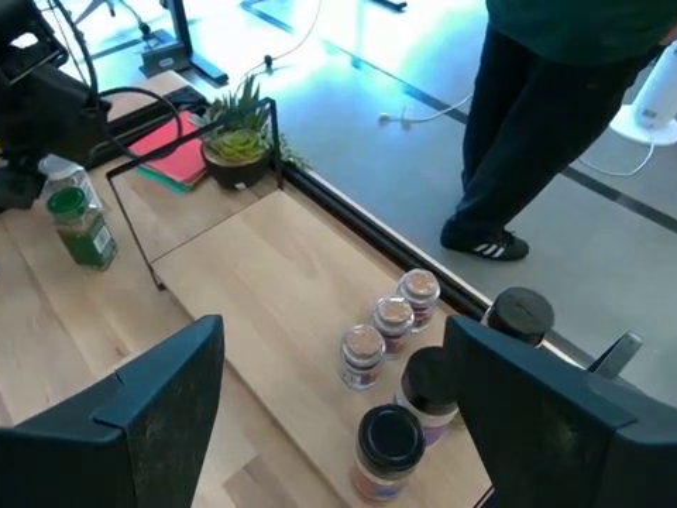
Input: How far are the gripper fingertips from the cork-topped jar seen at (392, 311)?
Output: 31.9 cm
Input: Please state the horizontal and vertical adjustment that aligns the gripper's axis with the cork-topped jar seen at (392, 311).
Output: right by 7.9 cm; down by 13.8 cm
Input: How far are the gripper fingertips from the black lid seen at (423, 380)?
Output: 23.7 cm
